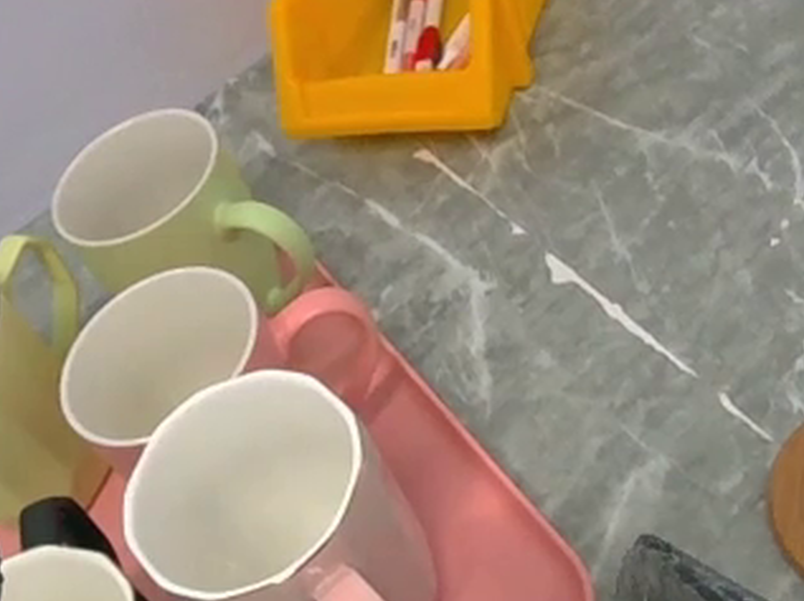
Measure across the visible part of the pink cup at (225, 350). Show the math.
True size ≈ 12.1 cm
Opposite edges: (58, 396), (369, 311)
Size in pixels = √((369 − 58)² + (396 − 311)²) = 322 px
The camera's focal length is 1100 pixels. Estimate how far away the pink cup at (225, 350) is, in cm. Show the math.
Depth = focal length × true size ÷ size in pixels = 1100 × 12.1 ÷ 322 = 41.3 cm
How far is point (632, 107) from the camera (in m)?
0.539
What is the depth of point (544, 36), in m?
0.594
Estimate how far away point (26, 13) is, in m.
0.609
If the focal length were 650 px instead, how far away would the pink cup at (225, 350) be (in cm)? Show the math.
Depth = focal length × true size ÷ size in pixels = 650 × 12.1 ÷ 322 = 24.4 cm
